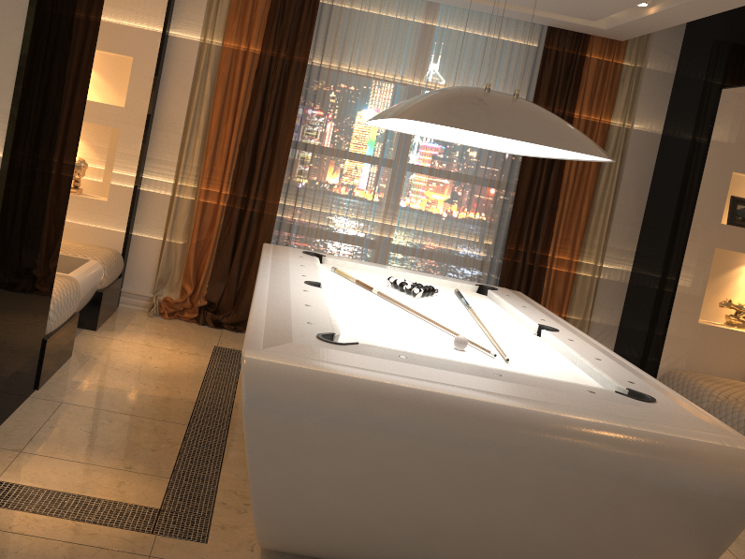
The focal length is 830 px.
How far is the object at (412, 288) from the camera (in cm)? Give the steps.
Edges: (387, 279), (438, 291)
True size ≈ 28.0 cm
Size in the image = √((438 - 387)² + (291 - 279)²) = 52 px
Depth = focal length × true size / size in the image = 830 × 28.0 / 52 = 446.9 cm
